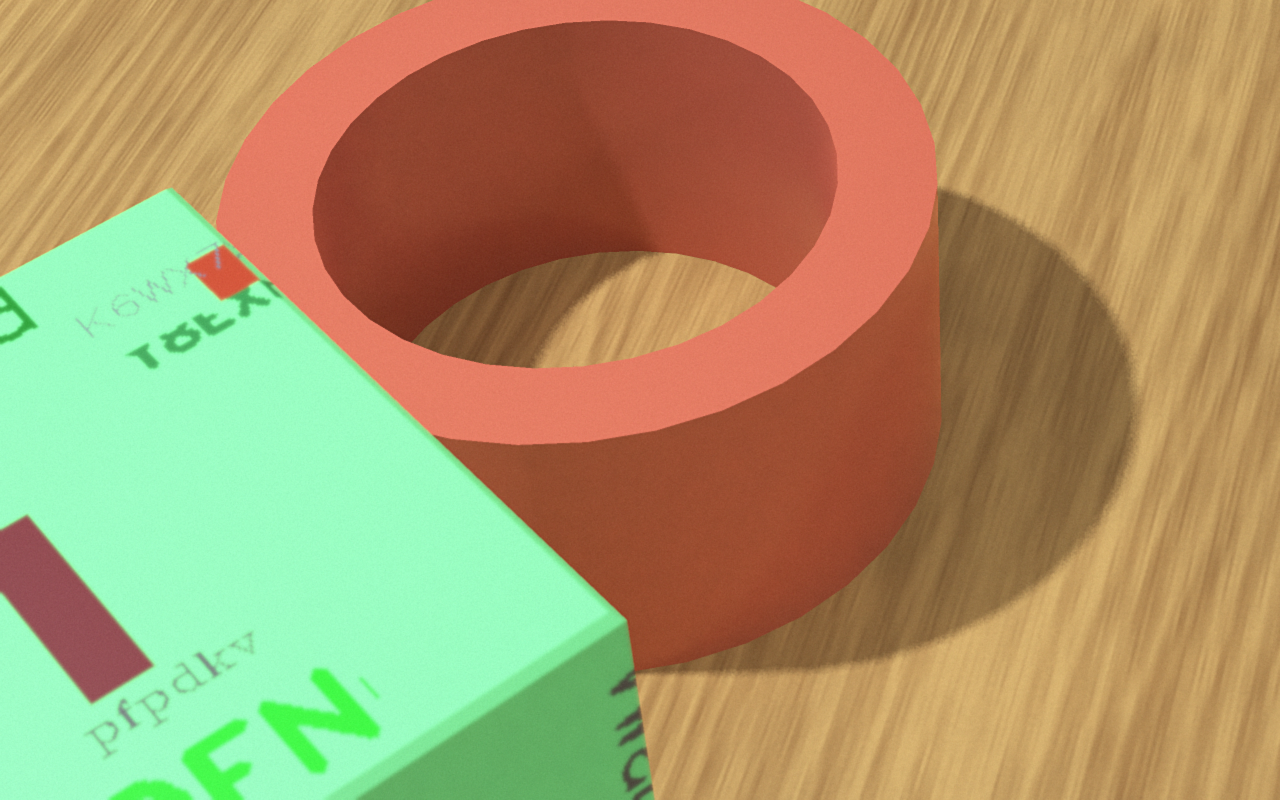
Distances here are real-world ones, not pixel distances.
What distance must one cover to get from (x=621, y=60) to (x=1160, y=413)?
3.92 inches

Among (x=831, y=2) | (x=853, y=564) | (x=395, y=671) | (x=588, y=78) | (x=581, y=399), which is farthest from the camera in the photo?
(x=831, y=2)

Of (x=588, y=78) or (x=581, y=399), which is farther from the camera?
(x=588, y=78)

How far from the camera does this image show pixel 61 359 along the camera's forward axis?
19.3cm

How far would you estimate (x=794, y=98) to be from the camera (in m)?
0.38

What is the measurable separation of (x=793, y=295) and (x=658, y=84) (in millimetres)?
67

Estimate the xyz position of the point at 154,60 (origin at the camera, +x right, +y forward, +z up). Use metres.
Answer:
(-0.091, 0.476, 0.064)

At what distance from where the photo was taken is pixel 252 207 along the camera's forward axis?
36.9 centimetres

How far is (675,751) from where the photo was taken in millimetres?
352

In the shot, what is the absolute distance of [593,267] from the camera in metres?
0.42

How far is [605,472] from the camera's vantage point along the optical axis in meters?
0.33

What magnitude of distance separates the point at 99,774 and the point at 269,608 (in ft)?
0.05

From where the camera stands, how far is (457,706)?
0.543 ft

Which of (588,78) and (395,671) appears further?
(588,78)

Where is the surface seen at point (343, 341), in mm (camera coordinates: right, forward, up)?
(-40, 347, 8)

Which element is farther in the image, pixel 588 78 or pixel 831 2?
pixel 831 2

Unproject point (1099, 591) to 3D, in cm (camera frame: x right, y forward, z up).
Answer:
(6.6, 36.5, -2.8)

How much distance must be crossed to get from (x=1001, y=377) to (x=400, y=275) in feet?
0.32

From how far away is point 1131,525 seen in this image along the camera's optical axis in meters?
0.37

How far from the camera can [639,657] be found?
36.1cm

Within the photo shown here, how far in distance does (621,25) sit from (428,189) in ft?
0.13

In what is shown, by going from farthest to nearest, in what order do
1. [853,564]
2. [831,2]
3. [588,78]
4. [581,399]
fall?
[831,2] > [588,78] > [853,564] > [581,399]

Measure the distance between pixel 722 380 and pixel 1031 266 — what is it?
0.10m
